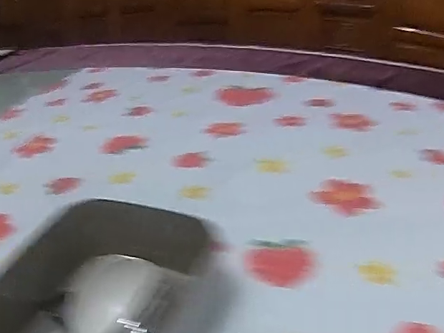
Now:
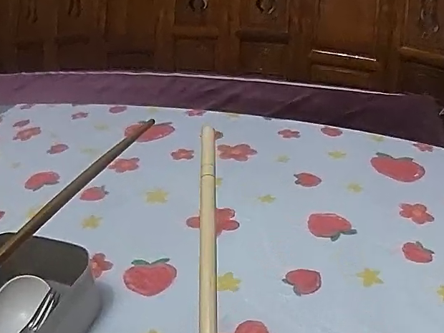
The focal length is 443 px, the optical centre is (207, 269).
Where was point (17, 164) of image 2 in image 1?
[90, 127]
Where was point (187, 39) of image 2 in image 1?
[263, 10]
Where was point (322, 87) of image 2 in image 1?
[407, 66]
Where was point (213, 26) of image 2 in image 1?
out of view
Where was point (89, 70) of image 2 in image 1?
[156, 42]
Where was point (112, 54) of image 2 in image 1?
[180, 25]
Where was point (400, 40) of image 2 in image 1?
out of view
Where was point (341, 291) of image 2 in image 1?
out of view
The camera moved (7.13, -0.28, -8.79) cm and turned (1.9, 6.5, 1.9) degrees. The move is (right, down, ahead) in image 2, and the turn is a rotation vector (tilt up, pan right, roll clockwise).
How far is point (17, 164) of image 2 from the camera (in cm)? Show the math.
Same point in image 1: (90, 127)
Lens distortion: too large to triangulate
Depth ≈ 62.2 cm
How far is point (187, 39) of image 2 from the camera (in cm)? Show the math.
Same point in image 1: (263, 10)
Lens distortion: too large to triangulate
Depth ≈ 128.0 cm
